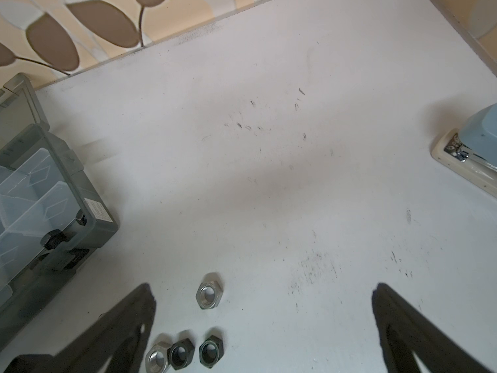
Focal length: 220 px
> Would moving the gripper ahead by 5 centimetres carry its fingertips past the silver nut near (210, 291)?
No
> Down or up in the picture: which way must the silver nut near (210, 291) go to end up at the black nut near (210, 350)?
Down
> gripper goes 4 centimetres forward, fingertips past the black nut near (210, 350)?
No
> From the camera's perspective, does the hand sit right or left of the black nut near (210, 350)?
Right
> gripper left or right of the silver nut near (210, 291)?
Right
